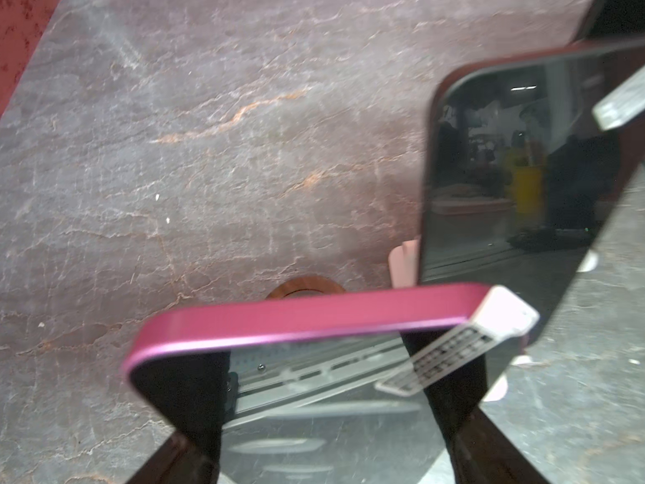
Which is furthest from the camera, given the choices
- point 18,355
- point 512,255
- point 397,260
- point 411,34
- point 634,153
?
point 411,34

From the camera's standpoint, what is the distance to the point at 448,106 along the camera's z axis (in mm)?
78

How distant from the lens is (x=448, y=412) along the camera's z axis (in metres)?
0.070

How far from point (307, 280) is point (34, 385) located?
9.64 inches

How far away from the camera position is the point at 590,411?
18.2cm

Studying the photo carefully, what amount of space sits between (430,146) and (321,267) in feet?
0.545

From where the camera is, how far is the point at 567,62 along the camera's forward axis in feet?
0.233

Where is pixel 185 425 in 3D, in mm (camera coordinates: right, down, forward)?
(-31, 39, 65)

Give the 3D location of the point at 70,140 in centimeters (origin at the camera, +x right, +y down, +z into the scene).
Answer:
(-28.2, -10.6, 32.9)

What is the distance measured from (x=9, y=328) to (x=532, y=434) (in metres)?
0.435

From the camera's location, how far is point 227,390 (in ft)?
0.187

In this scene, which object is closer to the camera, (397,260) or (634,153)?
(634,153)

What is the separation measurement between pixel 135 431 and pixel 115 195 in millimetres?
206

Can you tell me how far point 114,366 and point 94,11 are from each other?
44.5 cm

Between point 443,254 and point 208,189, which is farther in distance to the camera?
point 208,189

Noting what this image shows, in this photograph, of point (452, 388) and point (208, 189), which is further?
point (208, 189)

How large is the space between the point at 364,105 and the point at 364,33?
9.6cm

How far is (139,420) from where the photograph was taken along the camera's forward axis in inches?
8.89

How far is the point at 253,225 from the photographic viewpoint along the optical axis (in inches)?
10.36

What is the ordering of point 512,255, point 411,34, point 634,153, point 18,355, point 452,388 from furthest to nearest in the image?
point 411,34, point 18,355, point 512,255, point 634,153, point 452,388

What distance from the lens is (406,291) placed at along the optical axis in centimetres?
4.9

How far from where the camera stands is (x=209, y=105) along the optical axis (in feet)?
1.037

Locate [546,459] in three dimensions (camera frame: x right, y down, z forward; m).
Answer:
(0.146, 0.133, 0.178)
